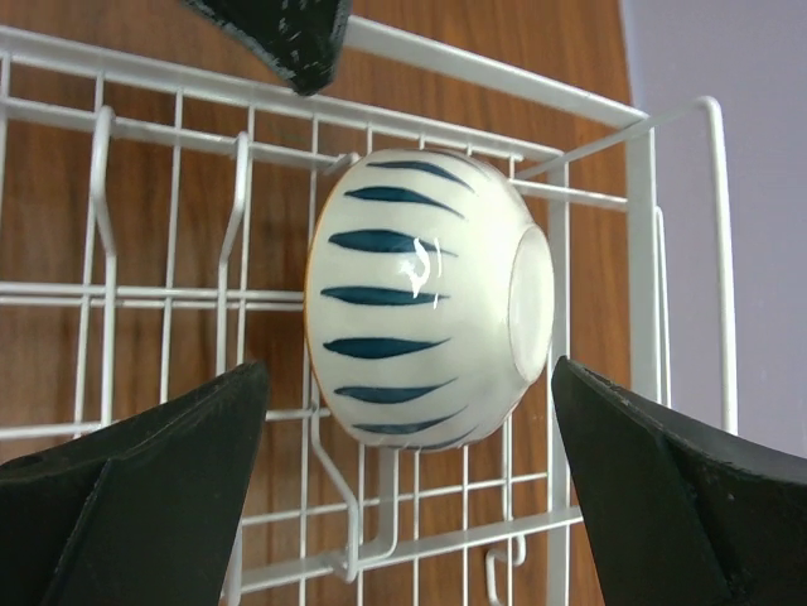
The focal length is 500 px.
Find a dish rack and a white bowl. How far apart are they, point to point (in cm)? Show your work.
Dish rack: at (29, 49), depth ≈ 16.3 cm
White bowl: at (430, 284), depth ≈ 13.6 cm
Difference across the image ≈ 15.4 cm
Depth difference = 16.3 - 13.6 = 2.7 cm
Straight-line distance = sqrt(difference across the image^2 + depth difference^2) = sqrt(15.4^2 + 2.7^2) = 15.6 cm
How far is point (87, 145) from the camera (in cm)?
21.1
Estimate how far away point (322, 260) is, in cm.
14.4
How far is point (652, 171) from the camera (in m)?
0.214
